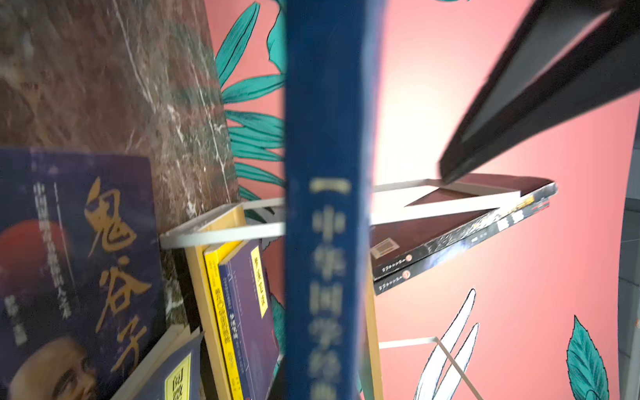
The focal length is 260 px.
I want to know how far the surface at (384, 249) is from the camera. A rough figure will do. It's 31 cm away.
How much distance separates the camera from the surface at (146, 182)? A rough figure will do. Around 19 cm.
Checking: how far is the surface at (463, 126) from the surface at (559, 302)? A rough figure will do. Somewhere around 87 cm.
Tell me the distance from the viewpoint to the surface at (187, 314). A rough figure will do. Close to 29 cm.
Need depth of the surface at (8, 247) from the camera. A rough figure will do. About 11 cm.
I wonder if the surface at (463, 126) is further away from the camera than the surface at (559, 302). no
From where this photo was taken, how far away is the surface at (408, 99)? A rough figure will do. It's 59 cm away.
